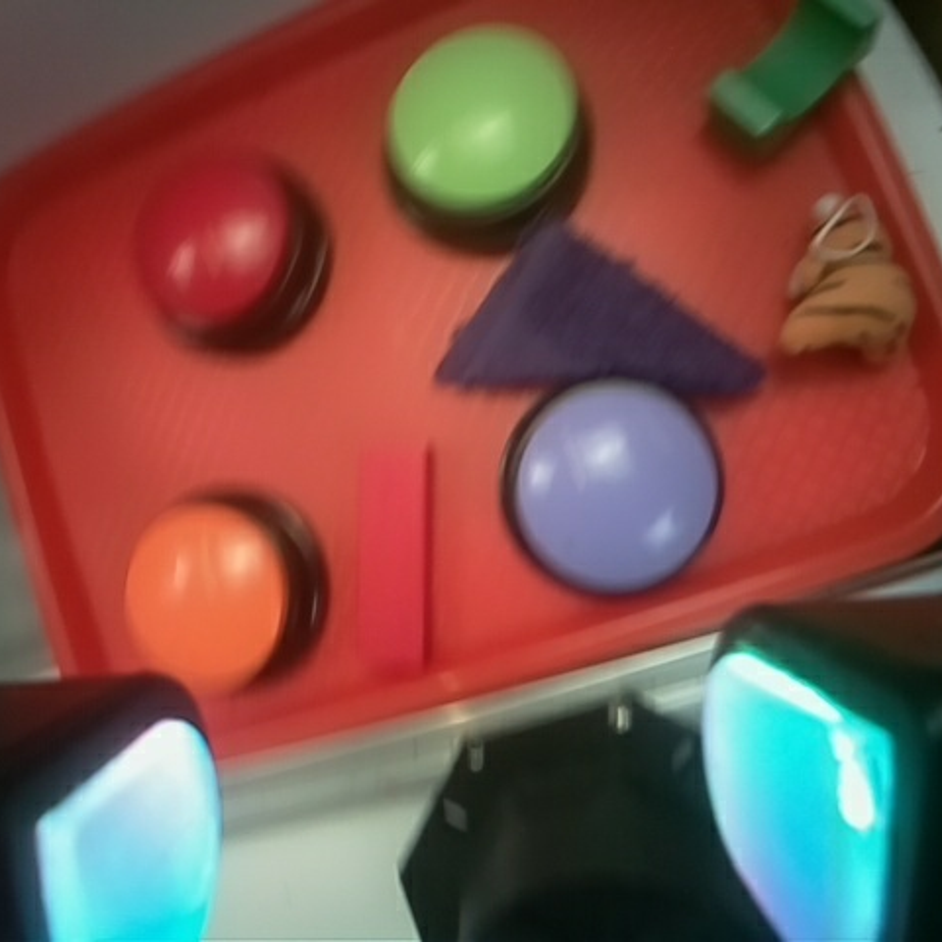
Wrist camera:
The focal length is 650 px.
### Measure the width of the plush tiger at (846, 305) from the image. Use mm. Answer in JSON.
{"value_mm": 40}

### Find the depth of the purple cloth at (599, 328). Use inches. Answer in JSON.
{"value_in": 9.8}

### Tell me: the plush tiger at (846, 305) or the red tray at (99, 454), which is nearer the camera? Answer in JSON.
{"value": "plush tiger"}

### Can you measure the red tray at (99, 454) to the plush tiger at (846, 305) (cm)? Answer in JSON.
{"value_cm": 31.9}

